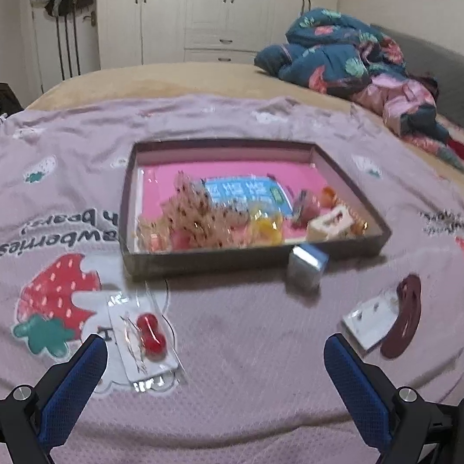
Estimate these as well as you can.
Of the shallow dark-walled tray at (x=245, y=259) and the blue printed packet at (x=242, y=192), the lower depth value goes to the shallow dark-walled tray.
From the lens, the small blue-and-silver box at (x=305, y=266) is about 23.0 cm away.
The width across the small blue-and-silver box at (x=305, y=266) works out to 3.4 cm.
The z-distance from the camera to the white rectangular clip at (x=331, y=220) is 28.9 cm.
